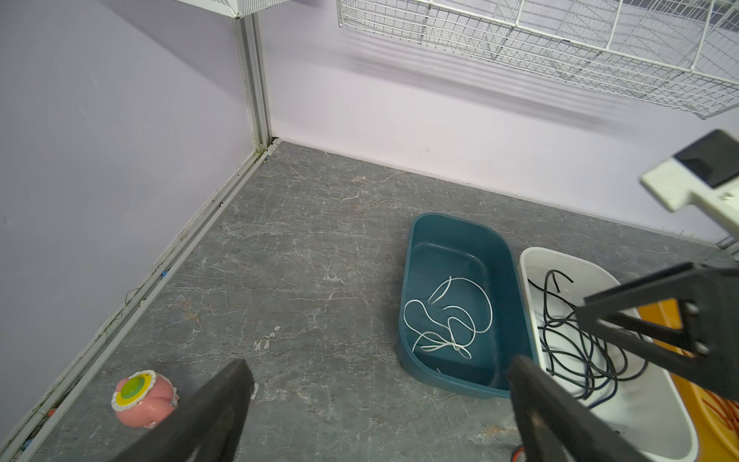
Okay, how far behind the surface at (173, 441) does the surface at (379, 43) sit? Round it. Say it as you would aloud. Answer: Forty-four centimetres.
Report the point-to-point distance between the surface at (173, 441) and the surface at (468, 294). Round it. Say it as you would aloud. Answer: Forty-one centimetres.
please estimate depth for the surface at (468, 294)
Round it. Say it as you would aloud. Answer: Forty-one centimetres.
